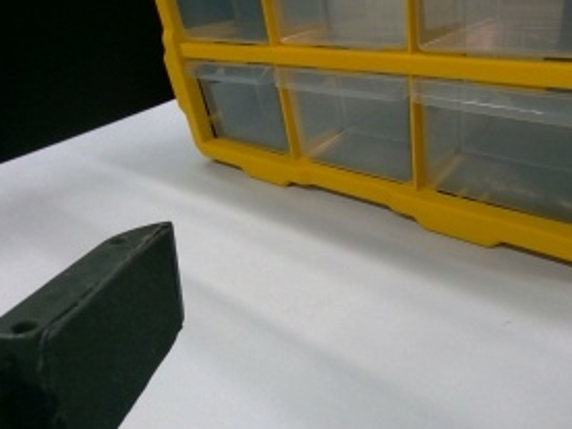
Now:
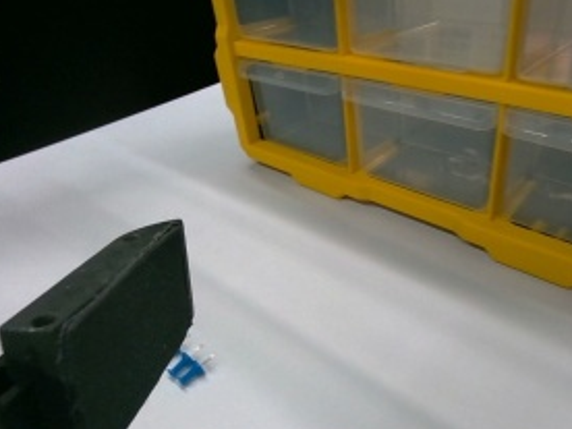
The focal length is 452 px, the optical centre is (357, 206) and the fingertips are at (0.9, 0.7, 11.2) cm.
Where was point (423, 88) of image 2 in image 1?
[343, 68]
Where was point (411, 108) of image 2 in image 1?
[335, 89]
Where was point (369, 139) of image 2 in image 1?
[312, 128]
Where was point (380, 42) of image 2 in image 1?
[309, 33]
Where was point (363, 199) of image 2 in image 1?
[306, 184]
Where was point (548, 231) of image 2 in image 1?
[471, 196]
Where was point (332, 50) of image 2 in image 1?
[264, 43]
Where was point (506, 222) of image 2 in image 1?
[432, 191]
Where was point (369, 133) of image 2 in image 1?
[310, 122]
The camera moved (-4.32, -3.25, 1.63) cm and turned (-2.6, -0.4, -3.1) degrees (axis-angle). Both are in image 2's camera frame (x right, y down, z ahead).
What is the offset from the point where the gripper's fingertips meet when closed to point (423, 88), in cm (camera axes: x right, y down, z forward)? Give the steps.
In image 1: (343, 68)
Lens distortion: small
Without the rotation = (343, 68) rotated by (2.6, 0.4, 3.1) degrees = (354, 45)
Disparity in x = 354 - 423 = -69 px
Pixels from centre = 354 - 357 = -3 px
Depth = (focal length · move right - pixels from centre · move ahead) / disparity = (452 · (-4.32) - (-3) · 1.63) / (-69) = (-1952.64 - (-4.89)) / (-69) = -1947.75 / (-69) = 28.2 cm
Right of the camera = (x - centre x) · depth / focal length = (423 - 357) · 28.2 / 452 = 4.1 cm
Down from the camera = (y - centre y) · depth / focal length = (88 - 206) · 28.2 / 452 = -7.4 cm
From the fingertips = (right, down, depth) - fingertips = (4.1, -7.4, 28.2) - (0.9, 0.7, 11.2) = (3.2, -8.1, 17.0) cm
If I closed now, would that point be between the fingertips? no
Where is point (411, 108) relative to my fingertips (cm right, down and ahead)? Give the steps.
In image 1: (335, 89)
Lens distortion: small
Without the rotation = (335, 89) rotated by (2.6, 0.4, 3.1) degrees = (345, 66)
Disparity in x = 345 - 411 = -66 px
Pixels from centre = 345 - 357 = -12 px
Depth = (focal length · move right - pixels from centre · move ahead) / disparity = (452 · (-4.32) - (-12) · 1.63) / (-66) = (-1952.64 - (-19.56)) / (-66) = -1933.08 / (-66) = 29.3 cm
Right of the camera = (x - centre x) · depth / focal length = (411 - 357) · 29.3 / 452 = 3.5 cm
Down from the camera = (y - centre y) · depth / focal length = (108 - 206) · 29.3 / 452 = -6.4 cm
From the fingertips = (right, down, depth) - fingertips = (3.5, -6.4, 29.3) - (0.9, 0.7, 11.2) = (2.6, -7.1, 18.1) cm
If I closed now, would that point be between the fingertips? no
